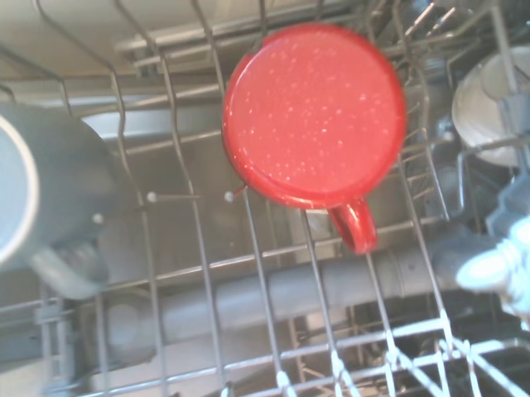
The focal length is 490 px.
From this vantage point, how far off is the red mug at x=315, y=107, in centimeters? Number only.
21.9

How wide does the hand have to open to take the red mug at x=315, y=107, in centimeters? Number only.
8.0

